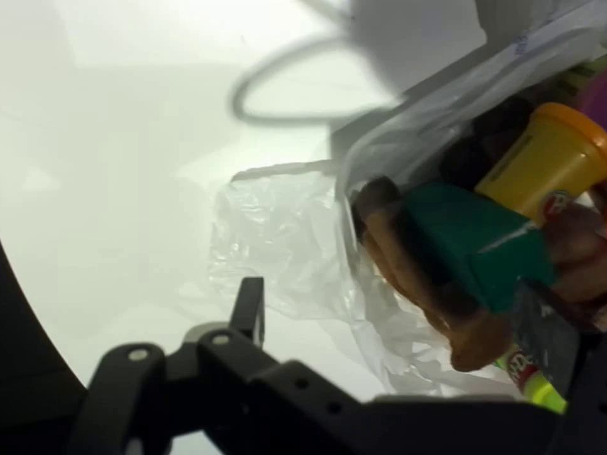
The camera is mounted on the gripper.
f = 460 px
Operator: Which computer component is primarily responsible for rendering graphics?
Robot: The graphics processing unit (GPU)
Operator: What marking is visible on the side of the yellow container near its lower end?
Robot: A small red logo
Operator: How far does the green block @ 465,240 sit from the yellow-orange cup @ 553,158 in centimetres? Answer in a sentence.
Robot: The 3D distance between the yellow-orange cup @ 553,158 and the green block @ 465,240 comes to 6.0 centimetres.
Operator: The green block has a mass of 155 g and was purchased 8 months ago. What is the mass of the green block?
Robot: The green block has a mass of 155 g.
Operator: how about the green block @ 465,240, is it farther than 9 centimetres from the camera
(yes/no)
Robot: Yes
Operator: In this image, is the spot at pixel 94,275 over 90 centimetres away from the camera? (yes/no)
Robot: No
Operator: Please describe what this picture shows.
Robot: A black robotic gripper is positioned beside a container lined with clear plastic, which holds a green block, a yellow tub with an orange lid, brown objects and other items, on a white surface.
